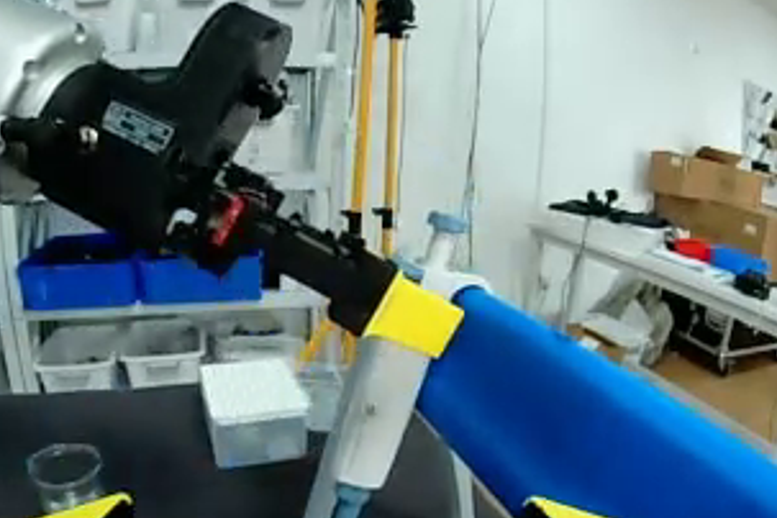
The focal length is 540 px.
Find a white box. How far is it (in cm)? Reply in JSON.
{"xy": [255, 401], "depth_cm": 56.7}
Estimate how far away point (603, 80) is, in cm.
259.0
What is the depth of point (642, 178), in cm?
286.4
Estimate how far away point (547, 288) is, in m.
2.843
